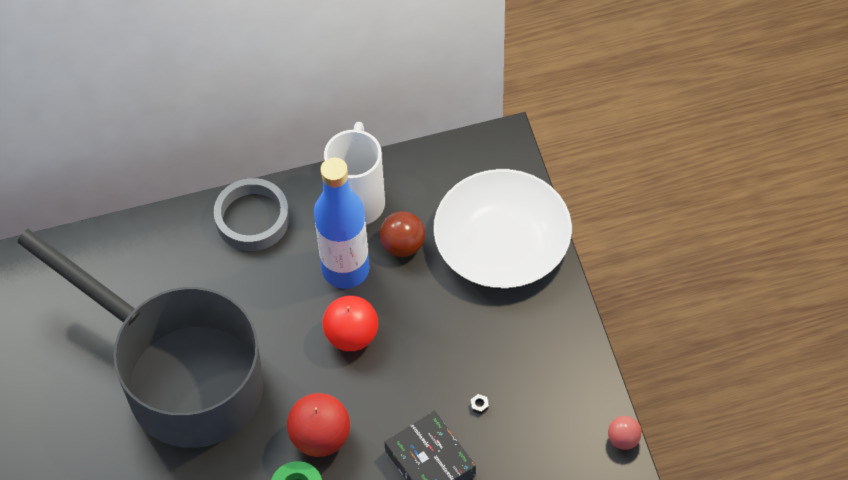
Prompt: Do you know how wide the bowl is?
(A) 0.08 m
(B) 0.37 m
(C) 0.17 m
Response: (C)

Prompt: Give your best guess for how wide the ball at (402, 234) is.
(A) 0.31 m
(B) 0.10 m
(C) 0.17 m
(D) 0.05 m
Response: (D)

